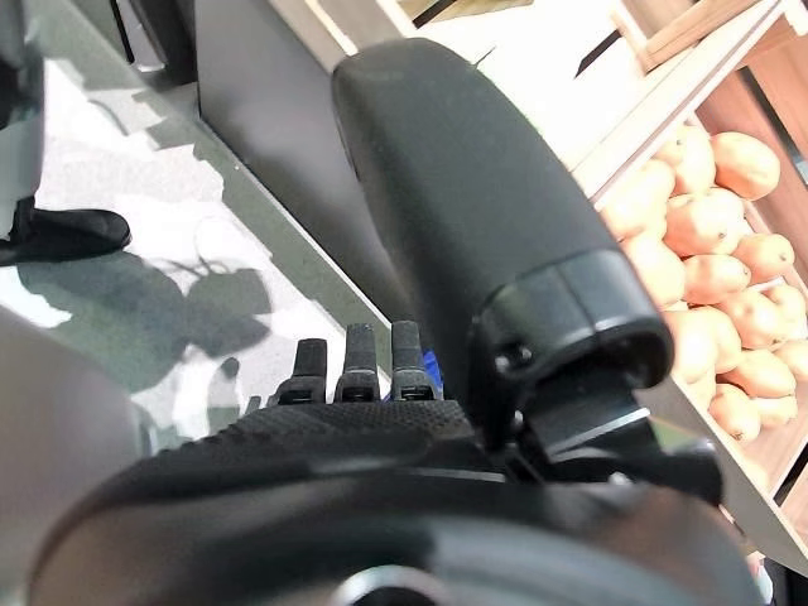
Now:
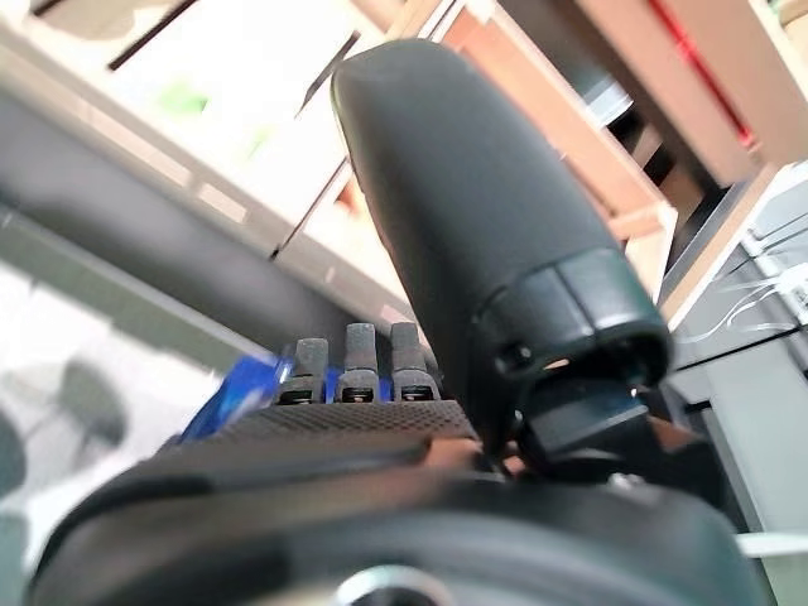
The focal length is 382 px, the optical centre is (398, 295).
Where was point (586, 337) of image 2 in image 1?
on the gripper
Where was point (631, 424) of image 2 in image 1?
on the gripper
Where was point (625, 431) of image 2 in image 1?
on the gripper
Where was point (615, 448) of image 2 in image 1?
on the gripper
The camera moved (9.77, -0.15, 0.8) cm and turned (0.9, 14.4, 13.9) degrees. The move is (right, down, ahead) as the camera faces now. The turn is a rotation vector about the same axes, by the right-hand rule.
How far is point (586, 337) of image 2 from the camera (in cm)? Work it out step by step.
Same point in image 1: it moves with the camera, so can't triangulate
Estimated depth ≈ 5.2 cm
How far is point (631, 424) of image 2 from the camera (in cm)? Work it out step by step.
Same point in image 1: it moves with the camera, so can't triangulate
Estimated depth ≈ 5.5 cm
